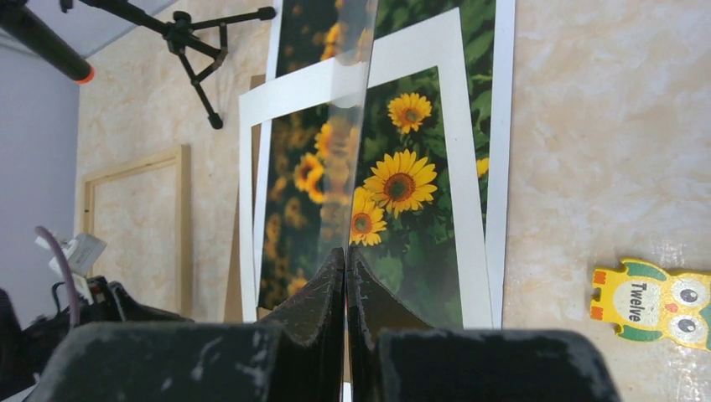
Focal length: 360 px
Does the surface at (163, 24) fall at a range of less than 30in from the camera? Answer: yes
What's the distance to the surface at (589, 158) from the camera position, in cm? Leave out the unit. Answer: 27.2
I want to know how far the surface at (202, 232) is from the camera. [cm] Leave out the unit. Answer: 51.8
